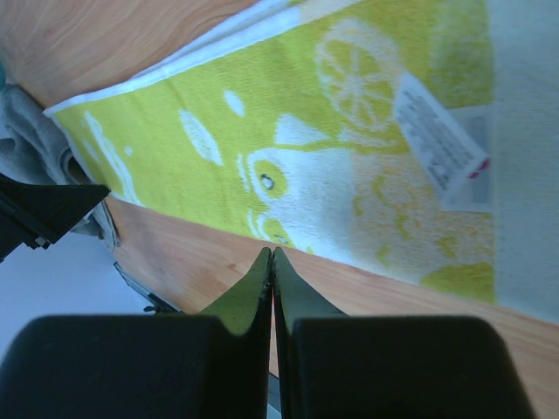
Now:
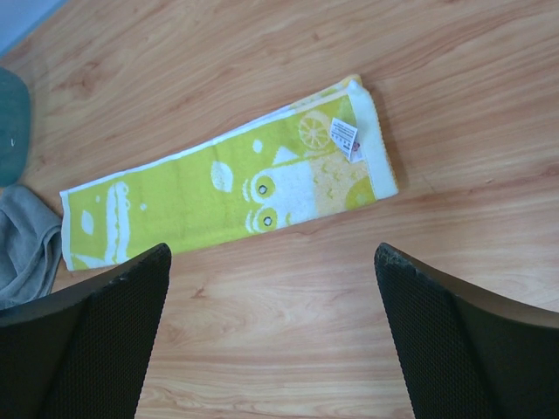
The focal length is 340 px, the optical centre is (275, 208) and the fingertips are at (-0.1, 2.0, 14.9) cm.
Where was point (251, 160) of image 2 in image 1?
[234, 124]
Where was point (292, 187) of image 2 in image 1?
[316, 195]
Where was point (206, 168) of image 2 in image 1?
[175, 119]
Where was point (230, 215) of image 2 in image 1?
[228, 202]
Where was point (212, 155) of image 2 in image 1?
[173, 99]
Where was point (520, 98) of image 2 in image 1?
out of view
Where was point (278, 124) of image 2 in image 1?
[263, 53]
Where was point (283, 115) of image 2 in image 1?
[273, 27]
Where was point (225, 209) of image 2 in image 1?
[222, 189]
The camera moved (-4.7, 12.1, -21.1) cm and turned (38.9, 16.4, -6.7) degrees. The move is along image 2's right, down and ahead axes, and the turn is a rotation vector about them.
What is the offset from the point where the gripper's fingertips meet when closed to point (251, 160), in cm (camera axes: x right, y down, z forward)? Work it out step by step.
Same point in image 1: (234, 124)
Lens distortion: small
Corrected for the turn = (234, 124) rotated by (-38.9, -16.4, 6.7) degrees = (115, 359)
Disparity in y = 359 − 160 = 199 px
Pixels from centre = 359 − 208 = 151 px
Depth = (focal length × move down − pixels from centre × move ahead) / disparity = (340 × 12.1 − 151 × (-21.1)) / 199 = (4114 − (-3186.1)) / 199 = 7300.1 / 199 = 36.7 cm
Right of the camera = (x − centre x) × depth / focal length = (251 − 275) × 36.7 / 340 = -2.6 cm
Down from the camera = (y − centre y) × depth / focal length = (160 − 208) × 36.7 / 340 = -5.2 cm
From the fingertips = (right, down, depth) − fingertips = (-2.6, -5.2, 36.7) − (-0.1, 2.0, 14.9) = (-2.5, -7.2, 21.8) cm
Between the fingers? no
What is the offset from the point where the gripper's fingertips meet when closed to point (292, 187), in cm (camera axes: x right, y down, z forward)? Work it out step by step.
Same point in image 1: (316, 195)
Lens distortion: small
Corrected for the turn = (316, 195) rotated by (-38.9, -16.4, 6.7) degrees = (197, 464)
Disparity in y = 464 − 187 = 277 px
Pixels from centre = 464 − 208 = 256 px
Depth = (focal length × move down − pixels from centre × move ahead) / disparity = (340 × 12.1 − 256 × (-21.1)) / 277 = (4114 − (-5401.6)) / 277 = 9515.6 / 277 = 34.4 cm
Right of the camera = (x − centre x) × depth / focal length = (292 − 275) × 34.4 / 340 = 1.7 cm
Down from the camera = (y − centre y) × depth / focal length = (187 − 208) × 34.4 / 340 = -2.1 cm
From the fingertips = (right, down, depth) − fingertips = (1.7, -2.1, 34.4) − (-0.1, 2.0, 14.9) = (1.8, -4.1, 19.5) cm
Between the fingers? no
